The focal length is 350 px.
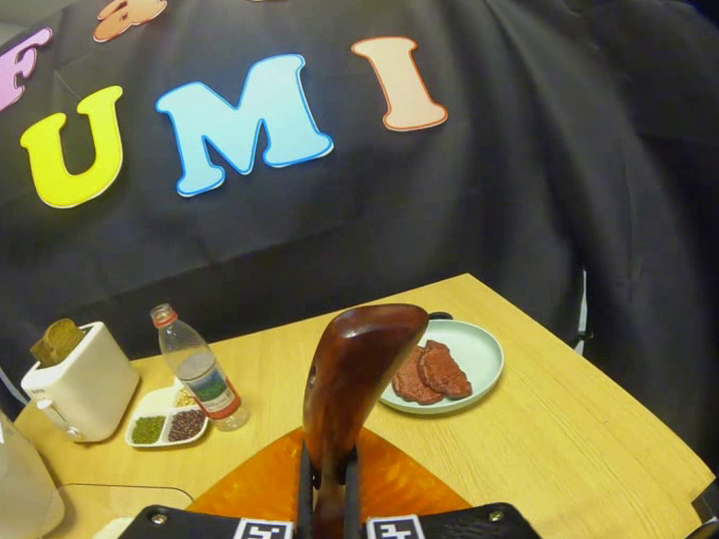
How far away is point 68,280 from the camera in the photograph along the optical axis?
0.679m

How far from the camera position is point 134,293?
742mm

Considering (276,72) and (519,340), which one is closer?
(519,340)

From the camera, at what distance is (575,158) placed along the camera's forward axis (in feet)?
2.061

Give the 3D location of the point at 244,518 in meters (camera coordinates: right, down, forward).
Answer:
(-0.029, 0.077, 0.065)

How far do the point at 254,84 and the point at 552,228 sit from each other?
809 millimetres

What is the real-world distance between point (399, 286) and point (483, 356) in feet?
1.384

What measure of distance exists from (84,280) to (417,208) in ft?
2.938

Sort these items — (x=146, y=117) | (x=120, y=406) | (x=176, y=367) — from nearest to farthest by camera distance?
(x=176, y=367), (x=120, y=406), (x=146, y=117)

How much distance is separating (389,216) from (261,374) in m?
0.488

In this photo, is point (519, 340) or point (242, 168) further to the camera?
point (242, 168)

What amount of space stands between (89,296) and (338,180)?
749mm

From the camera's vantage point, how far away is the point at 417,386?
42.2 cm

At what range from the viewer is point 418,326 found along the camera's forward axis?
8.9cm

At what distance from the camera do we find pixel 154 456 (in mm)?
372

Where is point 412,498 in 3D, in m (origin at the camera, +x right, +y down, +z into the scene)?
(0.018, 0.077, 0.080)

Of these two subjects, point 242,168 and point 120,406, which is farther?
point 242,168

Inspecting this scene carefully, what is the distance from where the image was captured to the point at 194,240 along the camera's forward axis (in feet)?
2.425

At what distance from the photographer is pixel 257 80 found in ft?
2.152

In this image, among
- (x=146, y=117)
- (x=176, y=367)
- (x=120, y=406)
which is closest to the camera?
(x=176, y=367)

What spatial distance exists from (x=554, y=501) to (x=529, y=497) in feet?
0.099

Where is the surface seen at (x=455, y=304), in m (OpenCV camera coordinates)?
(0.181, 0.074, 0.625)

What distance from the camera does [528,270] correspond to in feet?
2.616
